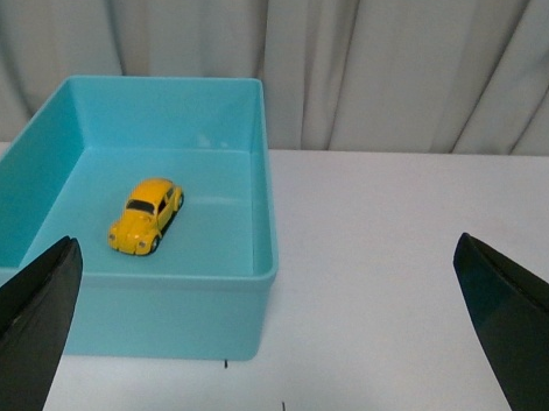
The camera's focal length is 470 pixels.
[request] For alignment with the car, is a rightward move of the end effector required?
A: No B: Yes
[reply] A: No
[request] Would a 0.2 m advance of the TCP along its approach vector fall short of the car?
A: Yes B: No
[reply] A: Yes
